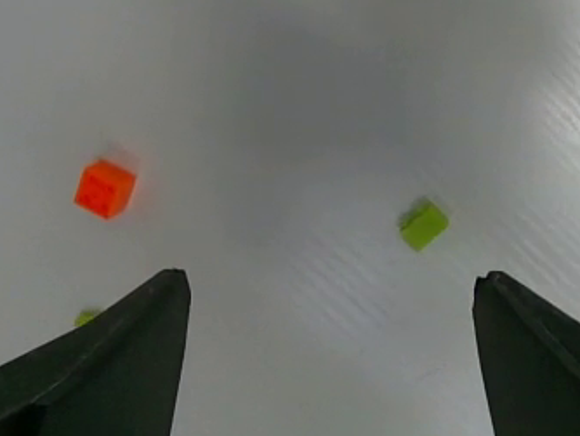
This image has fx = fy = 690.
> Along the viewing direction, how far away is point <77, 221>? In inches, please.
11.4 in, roughly.
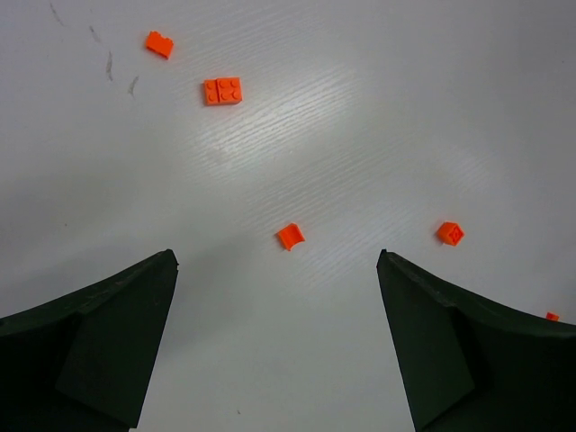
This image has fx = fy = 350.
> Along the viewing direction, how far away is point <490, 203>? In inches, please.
14.0 in, roughly.
